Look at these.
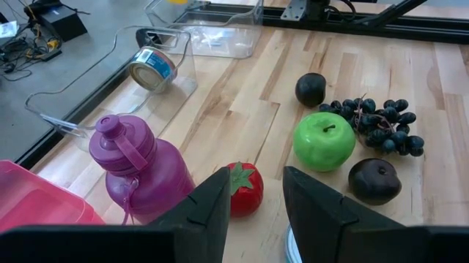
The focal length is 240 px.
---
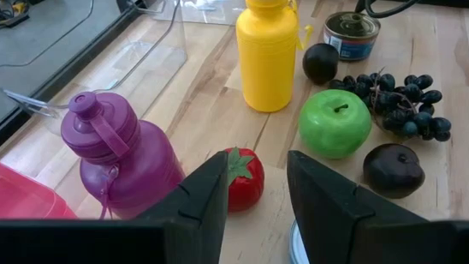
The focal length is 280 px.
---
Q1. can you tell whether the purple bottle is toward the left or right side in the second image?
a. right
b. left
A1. b.

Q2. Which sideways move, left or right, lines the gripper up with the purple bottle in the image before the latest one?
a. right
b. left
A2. b.

